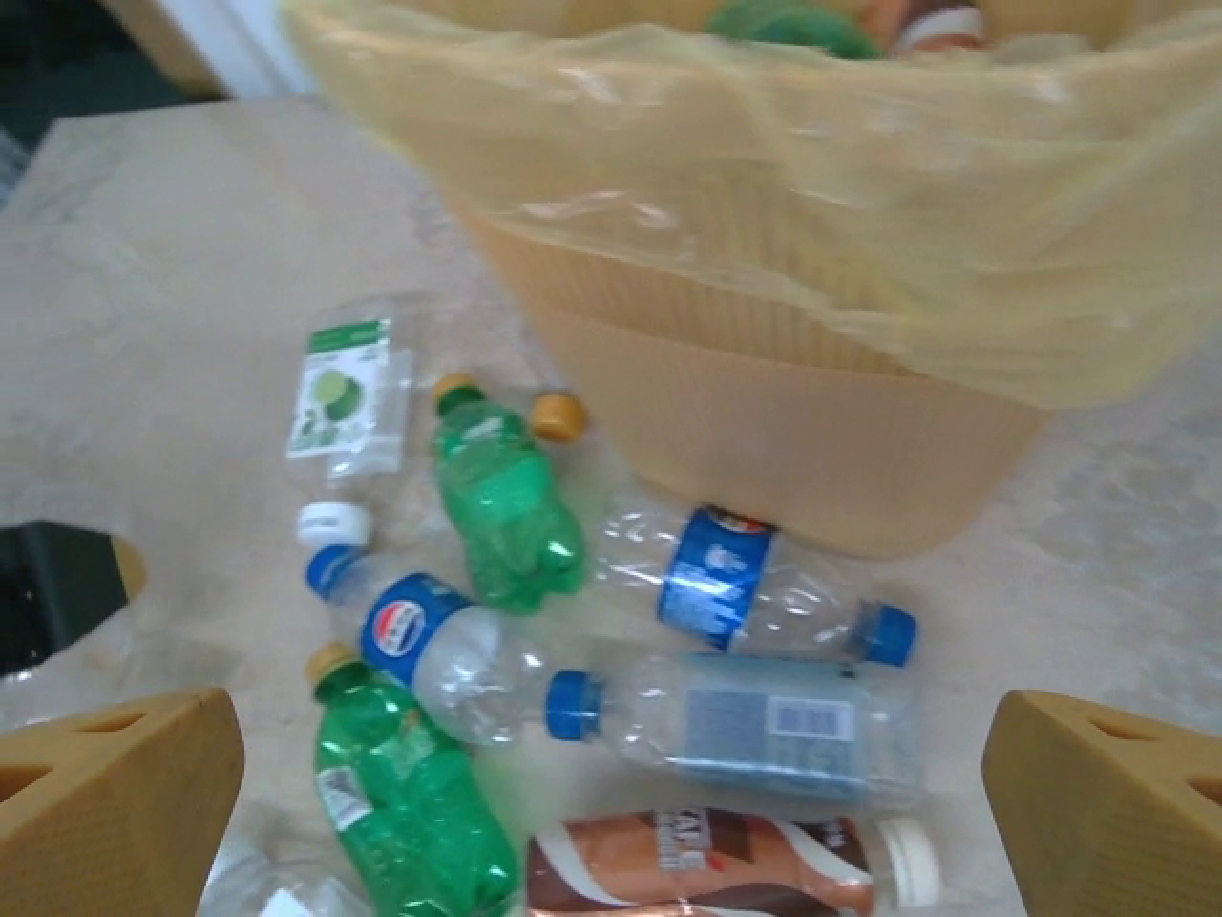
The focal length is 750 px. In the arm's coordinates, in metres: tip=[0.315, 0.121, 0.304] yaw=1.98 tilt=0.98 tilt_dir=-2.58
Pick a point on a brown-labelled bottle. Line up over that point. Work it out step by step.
Brown-labelled bottle: pixel (707, 870)
Going straight down, the gripper lands at: (750, 816)
Offset right in the picture ≈ -0.017 m
Offset up in the picture ≈ -0.020 m
Picture right, in the arm's axes = (cos(yaw), sin(yaw)) = (cos(1.98), sin(1.98)) = (-0.398, 0.917)
Picture up, in the arm's axes = (-sin(yaw), cos(yaw)) = (-0.917, -0.398)
Move = offset right × picture right + offset up × picture up = -0.017 × (-0.398, 0.917) + (-0.020) × (-0.917, -0.398) = (0.025, -0.008) m
Target = tip + move = (0.315, 0.121) + (0.025, -0.008) = (0.340, 0.113) m
Distance to move = √(0.025² + (-0.008)²) = 0.026 m
Lined up before the move (within 0.02 m)? 0.026 ≥ 0.02, so no
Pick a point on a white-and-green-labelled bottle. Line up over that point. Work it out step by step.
White-and-green-labelled bottle: pixel (346, 392)
Going straight down, the gripper lands at: (750, 816)
Offset right in the picture ≈ -0.222 m
Offset up in the picture ≈ 0.234 m
Picture right, in the arm's axes = (cos(yaw), sin(yaw)) = (cos(1.98), sin(1.98)) = (-0.398, 0.917)
Picture up, in the arm's axes = (-sin(yaw), cos(yaw)) = (-0.917, -0.398)
Move = offset right × picture right + offset up × picture up = -0.222 × (-0.398, 0.917) + 0.234 × (-0.917, -0.398) = (-0.126, -0.297) m
Target = tip + move = (0.315, 0.121) + (-0.126, -0.297) = (0.189, -0.176) m
Distance to move = √((-0.126)² + (-0.297)²) = 0.323 m
Lined up before the move (within 0.02 m)? 0.323 ≥ 0.02, so no
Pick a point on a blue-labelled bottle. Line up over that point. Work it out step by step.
Blue-labelled bottle: pixel (430, 652)
Going straight down, the gripper lands at: (750, 816)
Offset right in the picture ≈ -0.140 m
Offset up in the picture ≈ 0.069 m
Picture right, in the arm's axes = (cos(yaw), sin(yaw)) = (cos(1.98), sin(1.98)) = (-0.398, 0.917)
Picture up, in the arm's axes = (-sin(yaw), cos(yaw)) = (-0.917, -0.398)
Move = offset right × picture right + offset up × picture up = -0.140 × (-0.398, 0.917) + 0.069 × (-0.917, -0.398) = (-0.008, -0.156) m
Target = tip + move = (0.315, 0.121) + (-0.008, -0.156) = (0.307, -0.035) m
Distance to move = √((-0.008)² + (-0.156)²) = 0.156 m
Lined up before the move (within 0.02 m)? 0.156 ≥ 0.02, so no
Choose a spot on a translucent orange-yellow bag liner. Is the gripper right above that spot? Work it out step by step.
Translucent orange-yellow bag liner: pixel (802, 191)
Going straight down, the gripper lands at: (750, 816)
Offset right in the picture ≈ 0.033 m
Offset up in the picture ≈ 0.082 m
Picture right, in the arm's axes = (cos(yaw), sin(yaw)) = (cos(1.98), sin(1.98)) = (-0.398, 0.917)
Picture up, in the arm's axes = (-sin(yaw), cos(yaw)) = (-0.917, -0.398)
Move = offset right × picture right + offset up × picture up = 0.033 × (-0.398, 0.917) + 0.082 × (-0.917, -0.398) = (-0.088, -0.002) m
Target = tip + move = (0.315, 0.121) + (-0.088, -0.002) = (0.227, 0.119) m
Distance to move = √((-0.088)² + (-0.002)²) = 0.088 m
Lined up (within 0.02 m)? 0.088 ≥ 0.02, so no
